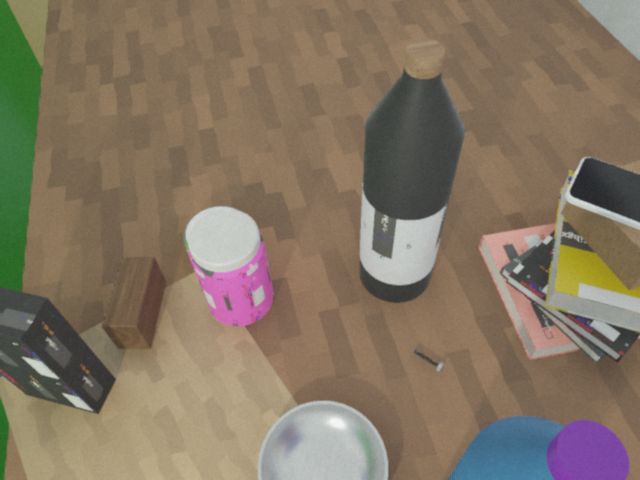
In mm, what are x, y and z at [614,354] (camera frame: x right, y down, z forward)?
(297, 115, 546)

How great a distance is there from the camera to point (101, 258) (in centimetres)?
69.6

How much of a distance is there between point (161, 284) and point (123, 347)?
3.31 inches

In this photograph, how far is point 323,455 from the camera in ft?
1.76

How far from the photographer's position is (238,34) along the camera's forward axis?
3.251 ft

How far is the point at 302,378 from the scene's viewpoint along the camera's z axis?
0.59 metres

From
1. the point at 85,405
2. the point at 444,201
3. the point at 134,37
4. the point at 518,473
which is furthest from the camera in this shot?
the point at 134,37

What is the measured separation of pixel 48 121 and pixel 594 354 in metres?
0.83

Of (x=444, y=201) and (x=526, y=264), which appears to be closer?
(x=444, y=201)

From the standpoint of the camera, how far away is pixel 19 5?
2.85 metres

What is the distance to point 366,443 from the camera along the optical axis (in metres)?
0.53

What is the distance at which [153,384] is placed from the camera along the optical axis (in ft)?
1.94

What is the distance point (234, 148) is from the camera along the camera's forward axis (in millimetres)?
810

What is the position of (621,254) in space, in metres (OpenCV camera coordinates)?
(0.298, 0.014, 0.535)

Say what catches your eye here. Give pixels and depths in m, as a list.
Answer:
- box (49, 354): 0.473 m
- jar (231, 266): 0.534 m

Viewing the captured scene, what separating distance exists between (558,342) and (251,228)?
1.138ft

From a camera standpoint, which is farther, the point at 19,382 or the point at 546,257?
the point at 546,257

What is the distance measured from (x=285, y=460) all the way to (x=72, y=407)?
23.8 centimetres
